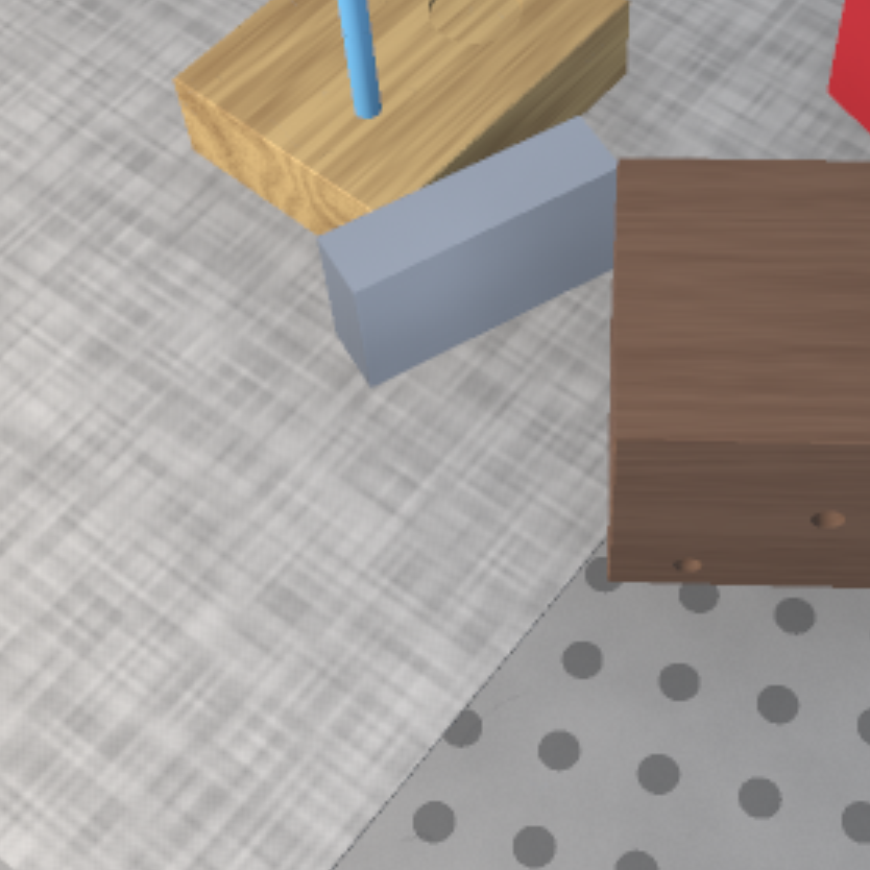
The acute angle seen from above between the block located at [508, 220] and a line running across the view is 29°.
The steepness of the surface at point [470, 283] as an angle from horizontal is 90°.
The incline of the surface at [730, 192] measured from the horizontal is 0°.
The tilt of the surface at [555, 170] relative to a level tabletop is 0°.
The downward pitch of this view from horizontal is 58°.
